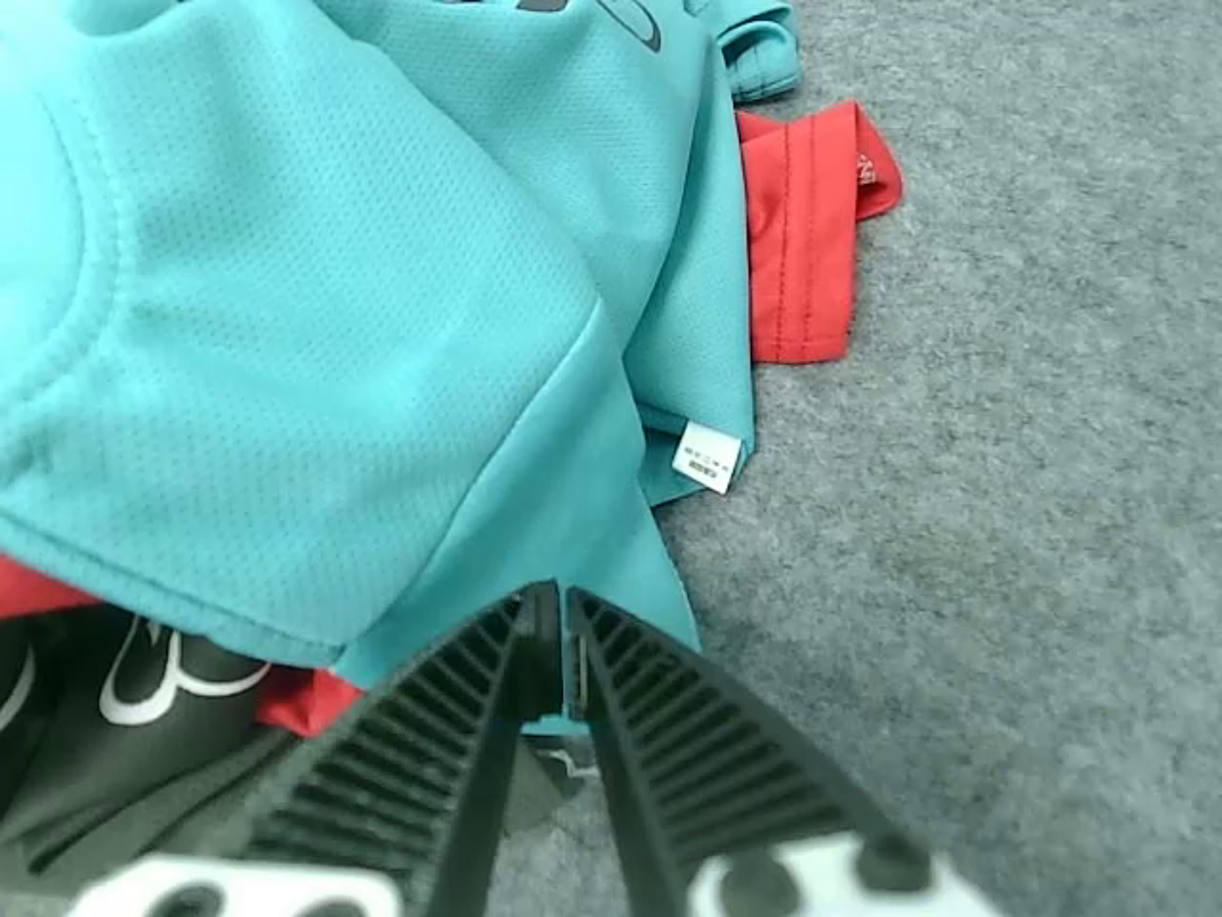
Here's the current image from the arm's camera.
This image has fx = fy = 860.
<question>What width must the gripper clear to close on the white care tag at (707, 459), in centimetres? Return JSON.</question>
<answer>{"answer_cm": 1.4}</answer>
<question>Taking depth into account, what's the distance between the white care tag at (707, 459) and the dark shirt at (115, 719), in centimetres? Return JSON.</question>
<answer>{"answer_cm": 12.2}</answer>
